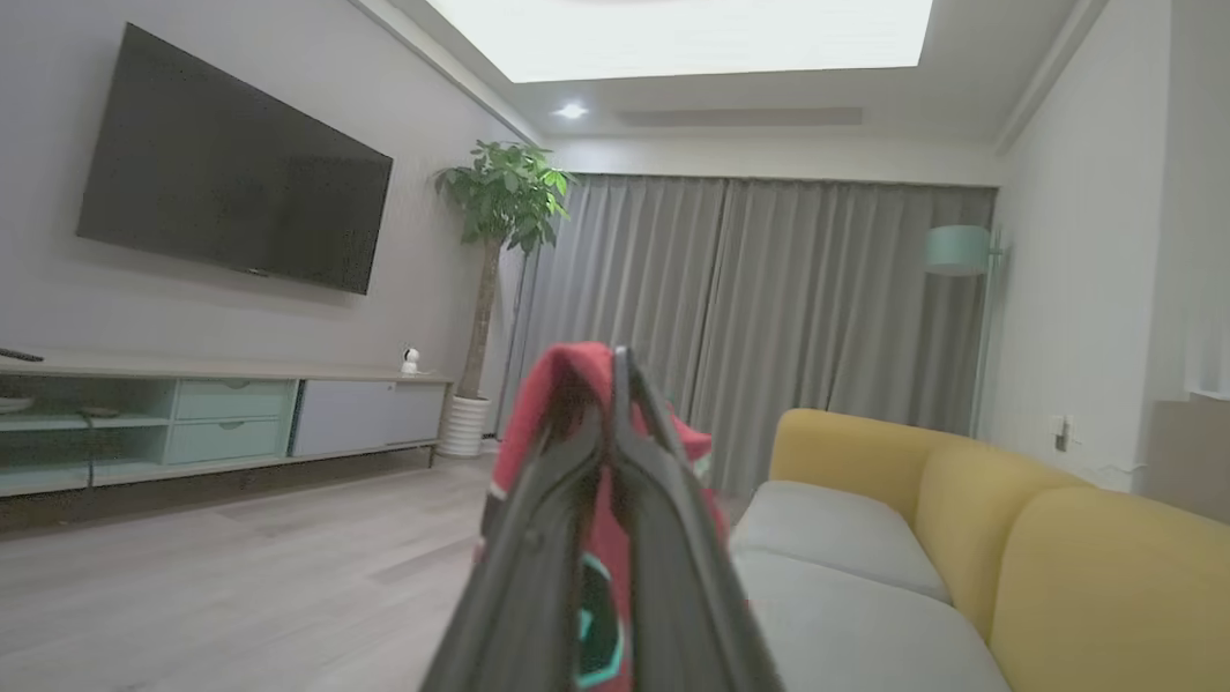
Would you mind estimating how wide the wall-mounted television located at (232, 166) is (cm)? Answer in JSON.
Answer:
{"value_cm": 73.5}
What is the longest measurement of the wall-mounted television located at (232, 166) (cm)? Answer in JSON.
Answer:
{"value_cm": 120.4}
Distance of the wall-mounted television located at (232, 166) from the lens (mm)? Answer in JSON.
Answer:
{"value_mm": 2196}
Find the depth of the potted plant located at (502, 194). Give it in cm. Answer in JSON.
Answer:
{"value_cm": 341.5}
